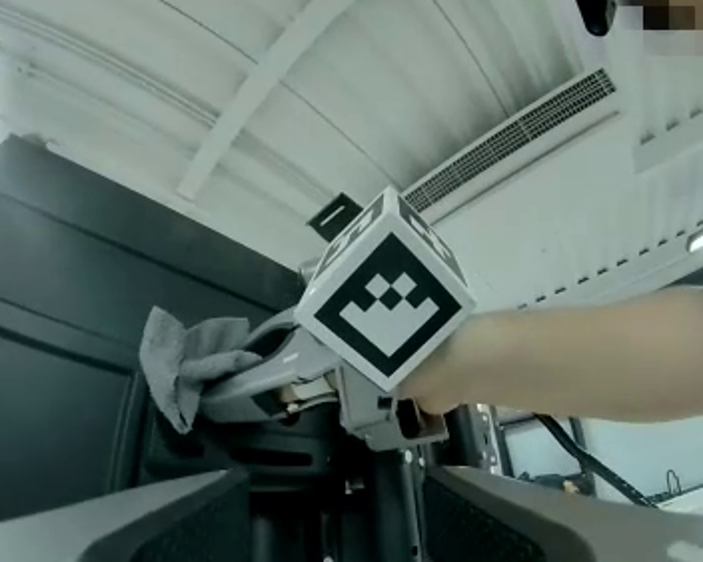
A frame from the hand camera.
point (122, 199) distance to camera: 1 foot
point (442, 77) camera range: 4 feet
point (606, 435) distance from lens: 8 feet
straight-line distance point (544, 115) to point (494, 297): 7 feet
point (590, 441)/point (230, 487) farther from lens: Point (590, 441)
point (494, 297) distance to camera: 10 feet
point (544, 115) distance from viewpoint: 4 feet
